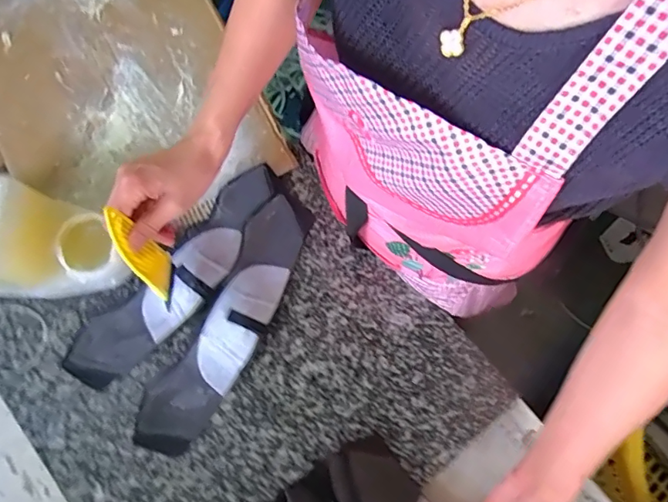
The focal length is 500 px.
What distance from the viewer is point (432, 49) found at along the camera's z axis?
0.898 ft

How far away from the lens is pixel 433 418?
556 mm

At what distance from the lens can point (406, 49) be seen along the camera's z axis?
282 millimetres

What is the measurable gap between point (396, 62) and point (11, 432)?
58.5 centimetres

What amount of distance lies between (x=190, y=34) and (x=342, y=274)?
376mm

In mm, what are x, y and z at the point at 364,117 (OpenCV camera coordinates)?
(19, -84, 313)

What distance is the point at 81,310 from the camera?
586 millimetres

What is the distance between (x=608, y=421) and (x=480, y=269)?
0.172 m

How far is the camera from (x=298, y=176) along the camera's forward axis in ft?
2.047

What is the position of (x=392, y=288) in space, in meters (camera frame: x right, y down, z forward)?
(0.070, 0.045, 0.597)

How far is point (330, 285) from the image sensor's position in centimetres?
59.7

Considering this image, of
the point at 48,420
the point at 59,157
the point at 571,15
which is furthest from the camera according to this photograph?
the point at 59,157

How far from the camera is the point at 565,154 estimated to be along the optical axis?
0.817 ft

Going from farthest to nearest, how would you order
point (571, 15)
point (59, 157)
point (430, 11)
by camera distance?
point (59, 157), point (430, 11), point (571, 15)

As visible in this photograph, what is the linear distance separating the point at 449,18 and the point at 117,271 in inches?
17.92

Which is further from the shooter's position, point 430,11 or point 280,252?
point 280,252

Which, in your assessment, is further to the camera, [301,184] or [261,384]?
[301,184]

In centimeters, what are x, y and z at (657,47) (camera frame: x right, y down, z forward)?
(13.1, -8.2, 20.2)

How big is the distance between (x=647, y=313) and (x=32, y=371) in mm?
616

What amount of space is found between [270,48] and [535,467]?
473 mm

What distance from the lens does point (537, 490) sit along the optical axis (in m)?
0.463

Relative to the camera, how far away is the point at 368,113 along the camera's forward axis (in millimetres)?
307

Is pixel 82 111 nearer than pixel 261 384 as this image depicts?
No
